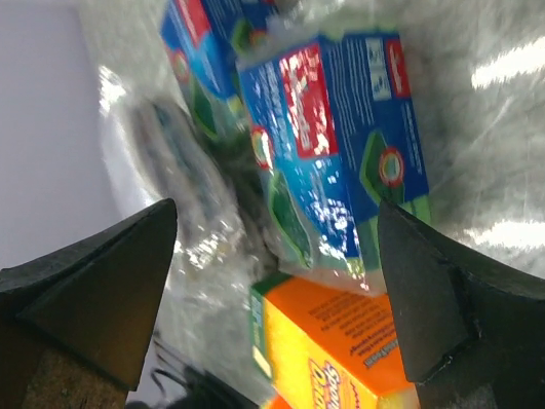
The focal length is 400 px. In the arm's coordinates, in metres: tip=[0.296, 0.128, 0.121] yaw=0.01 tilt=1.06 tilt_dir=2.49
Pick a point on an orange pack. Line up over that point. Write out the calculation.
Orange pack: pixel (325, 349)
Where the gripper would land: (450, 159)
Error right in the image ≈ -0.018 m
Error up in the image ≈ -0.101 m
Image right, in the arm's axes = (cos(yaw), sin(yaw)) = (cos(0.01), sin(0.01)) = (1.000, 0.010)
Image up, in the arm's axes = (-sin(yaw), cos(yaw)) = (-0.010, 1.000)
Move = error right × image right + error up × image up = -0.018 × (1.000, 0.010) + (-0.101) × (-0.010, 1.000) = (-0.017, -0.101) m
New position = tip + move = (0.296, 0.128) + (-0.017, -0.101) = (0.279, 0.027) m
Distance to move = √((-0.017)² + (-0.101)²) = 0.102 m
Lined up before the move (within 0.02 m)? 0.102 ≥ 0.02, so no
